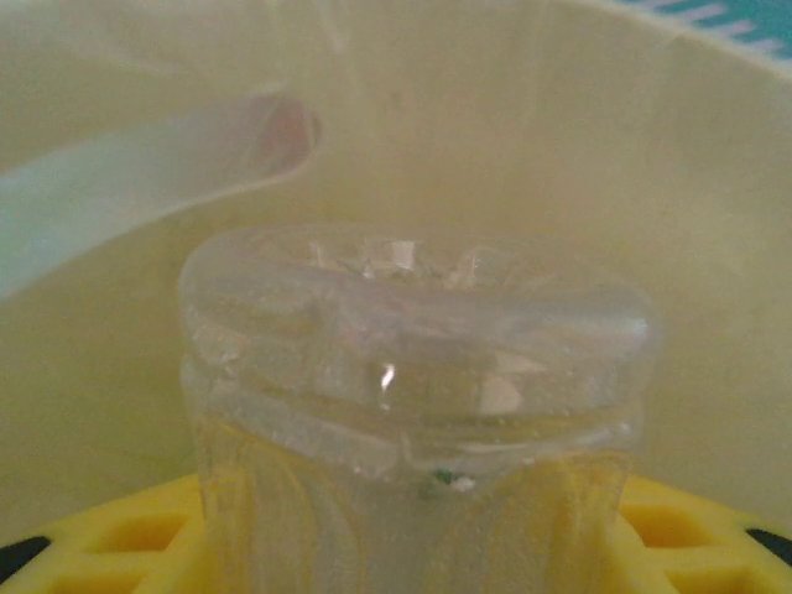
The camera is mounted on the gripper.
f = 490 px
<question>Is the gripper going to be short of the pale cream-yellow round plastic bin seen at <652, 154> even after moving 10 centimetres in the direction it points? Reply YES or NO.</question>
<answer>NO</answer>
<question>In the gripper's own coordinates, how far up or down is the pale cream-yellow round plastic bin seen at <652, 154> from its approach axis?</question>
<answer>5 centimetres up</answer>
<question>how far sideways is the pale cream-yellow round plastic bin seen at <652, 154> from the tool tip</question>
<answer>6 centimetres to the right</answer>
